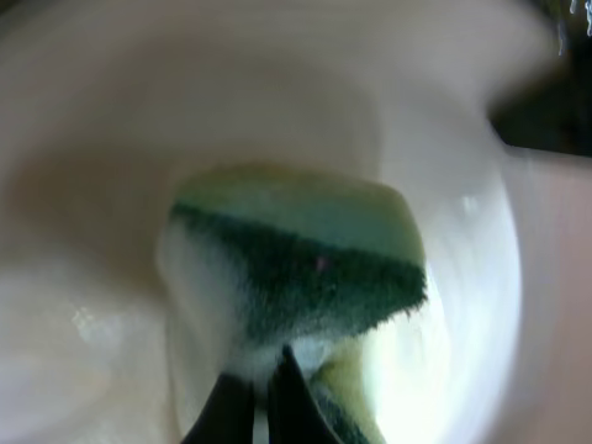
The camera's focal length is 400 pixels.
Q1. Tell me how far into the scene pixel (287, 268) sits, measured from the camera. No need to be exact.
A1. 8cm

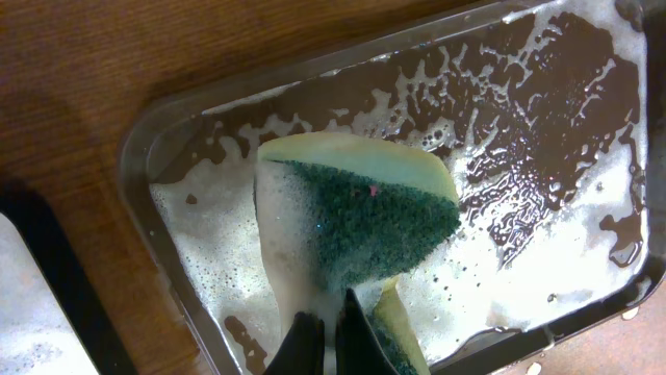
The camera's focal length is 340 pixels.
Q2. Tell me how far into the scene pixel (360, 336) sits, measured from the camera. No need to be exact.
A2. 7cm

